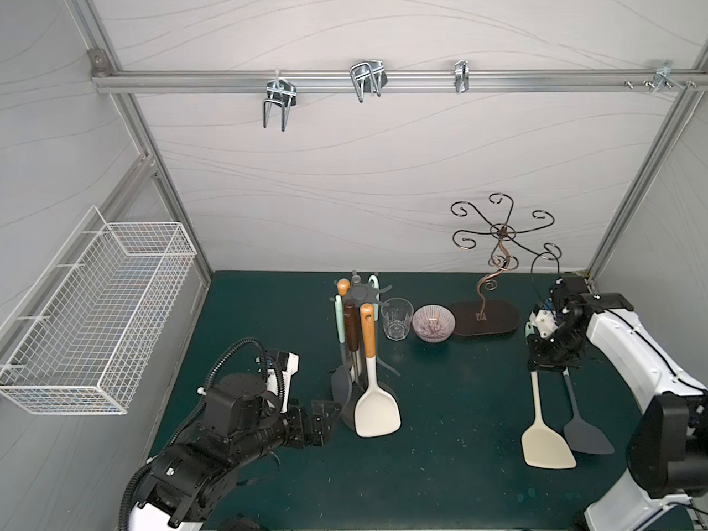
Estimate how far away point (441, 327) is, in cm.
108.8
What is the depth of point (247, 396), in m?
0.50
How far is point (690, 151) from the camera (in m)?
0.89
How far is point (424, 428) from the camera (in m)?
0.92
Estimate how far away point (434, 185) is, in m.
1.04
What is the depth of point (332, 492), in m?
0.84
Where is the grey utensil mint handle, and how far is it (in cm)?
(341, 375), 88.5 cm
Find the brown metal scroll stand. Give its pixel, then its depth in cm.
(481, 317), 111.1 cm
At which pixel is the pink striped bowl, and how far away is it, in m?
(433, 323), 1.101 m
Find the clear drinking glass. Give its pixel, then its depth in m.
(396, 312), 1.085 m
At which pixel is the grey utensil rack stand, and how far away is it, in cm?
(362, 293), 64.8 cm
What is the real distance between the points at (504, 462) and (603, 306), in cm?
43.5
